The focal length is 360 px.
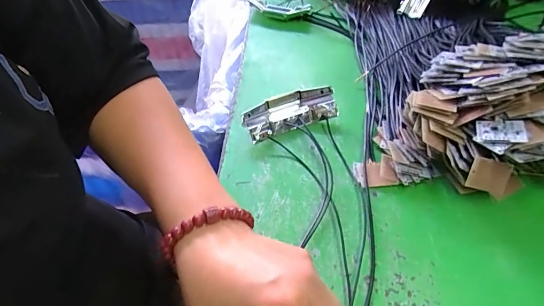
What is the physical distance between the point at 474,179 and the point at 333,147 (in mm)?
122

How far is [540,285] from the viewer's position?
0.25 m

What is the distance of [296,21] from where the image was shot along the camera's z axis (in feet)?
1.70

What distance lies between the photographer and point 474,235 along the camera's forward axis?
277 mm

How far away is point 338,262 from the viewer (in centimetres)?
26.9

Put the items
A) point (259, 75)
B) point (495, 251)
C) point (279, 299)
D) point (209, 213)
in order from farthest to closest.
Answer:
point (259, 75) > point (495, 251) > point (209, 213) > point (279, 299)

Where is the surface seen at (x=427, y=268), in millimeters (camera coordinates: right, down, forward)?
(114, 85, 260)

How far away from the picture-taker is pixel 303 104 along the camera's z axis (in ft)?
1.23

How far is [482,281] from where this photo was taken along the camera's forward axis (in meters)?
0.25

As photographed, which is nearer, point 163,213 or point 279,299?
point 279,299

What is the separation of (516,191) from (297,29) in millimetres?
344

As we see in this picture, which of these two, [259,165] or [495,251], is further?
[259,165]

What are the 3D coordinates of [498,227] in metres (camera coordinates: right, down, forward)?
(0.178, 0.058, 0.280)

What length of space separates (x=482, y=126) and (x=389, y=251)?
4.94 inches

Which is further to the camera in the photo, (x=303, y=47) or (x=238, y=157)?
(x=303, y=47)

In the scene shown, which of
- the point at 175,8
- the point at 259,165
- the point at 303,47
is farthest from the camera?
the point at 175,8

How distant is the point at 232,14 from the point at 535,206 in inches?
21.47

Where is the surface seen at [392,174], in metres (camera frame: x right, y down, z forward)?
(0.106, 0.019, 0.312)

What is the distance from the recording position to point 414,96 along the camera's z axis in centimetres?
33.3

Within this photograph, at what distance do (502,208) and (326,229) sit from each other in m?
0.14

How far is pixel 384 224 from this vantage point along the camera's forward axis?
28.8 centimetres

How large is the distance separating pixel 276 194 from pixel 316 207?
37 millimetres

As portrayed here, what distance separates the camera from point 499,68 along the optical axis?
0.973ft
